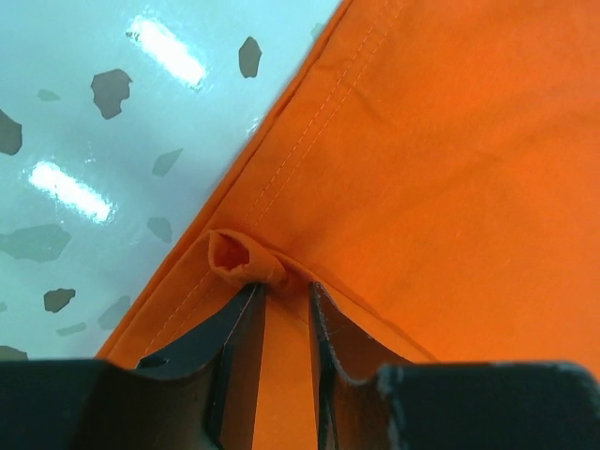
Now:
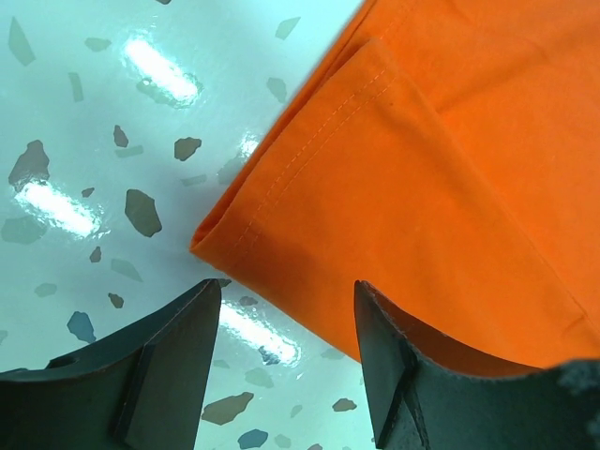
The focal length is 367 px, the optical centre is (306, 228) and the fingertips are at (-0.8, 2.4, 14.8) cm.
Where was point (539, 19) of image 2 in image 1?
[485, 123]
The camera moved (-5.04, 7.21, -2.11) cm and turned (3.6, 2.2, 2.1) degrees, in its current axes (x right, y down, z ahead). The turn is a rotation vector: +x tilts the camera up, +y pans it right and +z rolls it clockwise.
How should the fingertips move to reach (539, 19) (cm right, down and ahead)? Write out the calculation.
Same point in image 1: (485, 123)
Lens distortion: small
Without the rotation = (485, 123) rotated by (-3.6, -2.2, -2.1) degrees = (462, 143)
Shift in y = 143 - 19 = 124 px
Pixels from centre = 143 - 228 = -85 px
Depth = (focal length * move down - pixels from centre * move ahead) / shift = (367 * 7.21 - (-85) * (-2.11)) / 124 = (2646.07 - 179.35) / 124 = 2466.72 / 124 = 19.9 cm
Right of the camera: about 12.9 cm
Down from the camera: about -11.5 cm
From the fingertips = (right, down, depth) - fingertips = (12.9, -11.5, 19.9) - (-0.8, 2.4, 14.8) = (13.7, -13.9, 5.1) cm
Would the fingertips close on that exact spot? no
